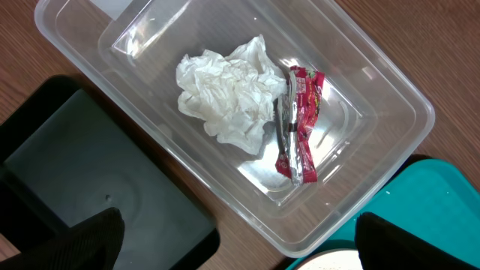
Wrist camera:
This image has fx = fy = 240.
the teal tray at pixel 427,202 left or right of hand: right
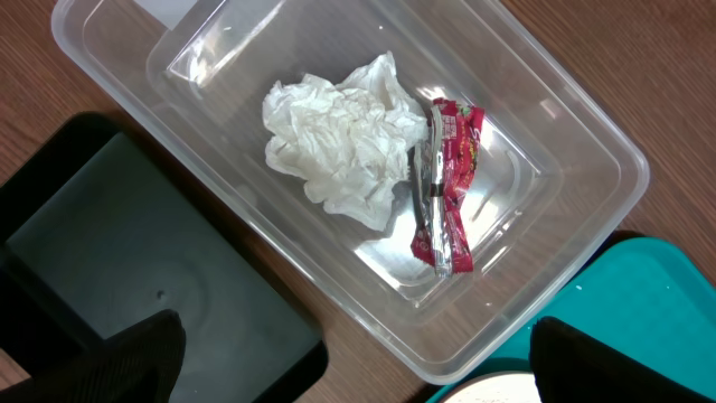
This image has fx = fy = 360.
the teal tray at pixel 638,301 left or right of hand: right
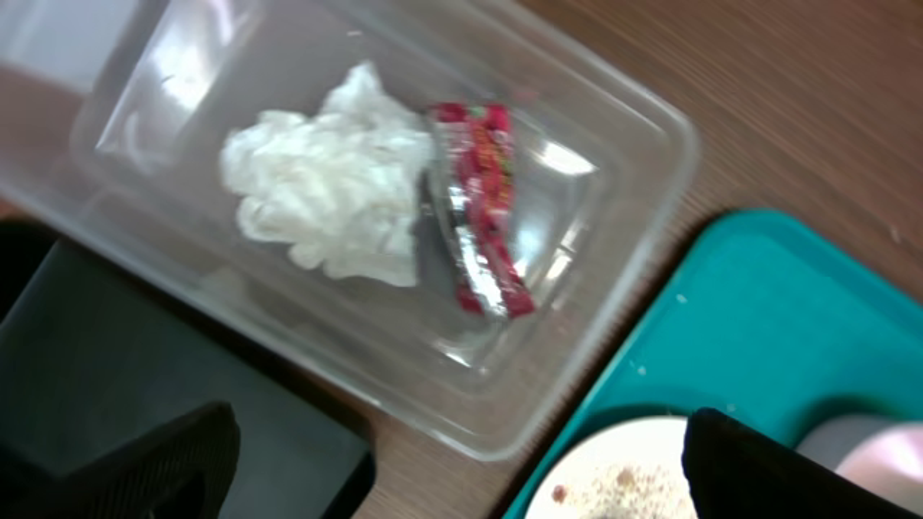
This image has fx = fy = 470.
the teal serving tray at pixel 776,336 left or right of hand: right
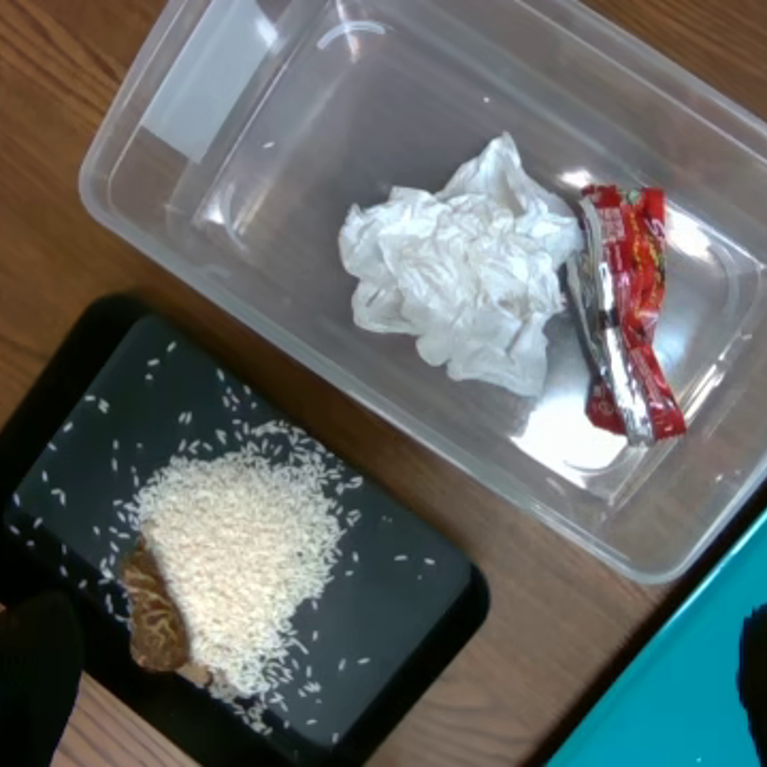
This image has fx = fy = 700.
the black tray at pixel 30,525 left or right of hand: left
